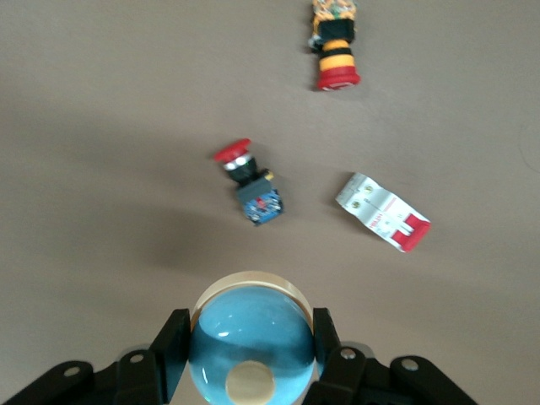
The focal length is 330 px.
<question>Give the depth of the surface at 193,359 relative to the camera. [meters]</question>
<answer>0.143 m</answer>
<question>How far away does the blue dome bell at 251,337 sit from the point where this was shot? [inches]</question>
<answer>5.3 in</answer>
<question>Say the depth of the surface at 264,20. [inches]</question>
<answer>11.6 in</answer>
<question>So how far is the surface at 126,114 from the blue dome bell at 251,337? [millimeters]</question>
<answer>261 mm</answer>
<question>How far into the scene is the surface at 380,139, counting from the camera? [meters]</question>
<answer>0.323 m</answer>
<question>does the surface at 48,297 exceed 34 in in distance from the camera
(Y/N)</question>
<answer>N</answer>
